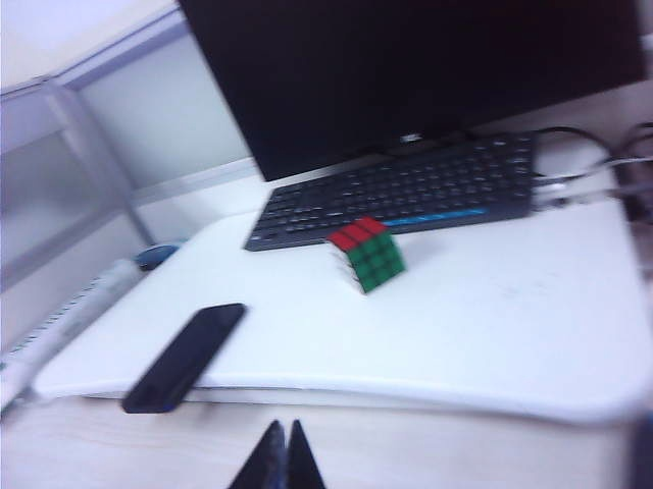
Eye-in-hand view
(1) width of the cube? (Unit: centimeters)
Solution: 5.6
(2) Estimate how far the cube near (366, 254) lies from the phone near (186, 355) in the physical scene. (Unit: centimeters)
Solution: 23.3
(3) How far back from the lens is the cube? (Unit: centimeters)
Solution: 49.1
